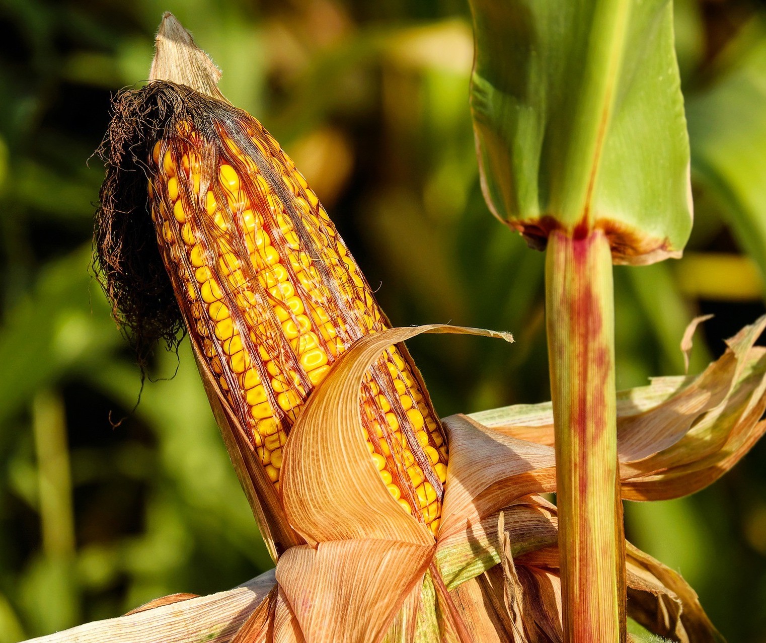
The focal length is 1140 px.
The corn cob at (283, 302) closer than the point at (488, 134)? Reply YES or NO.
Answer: NO.
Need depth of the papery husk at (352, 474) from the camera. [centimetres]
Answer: 30.7 centimetres.
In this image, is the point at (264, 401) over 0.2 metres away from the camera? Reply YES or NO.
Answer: YES.
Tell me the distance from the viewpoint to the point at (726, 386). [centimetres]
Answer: 36.1 centimetres.
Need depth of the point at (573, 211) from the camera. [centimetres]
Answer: 26.9 centimetres.
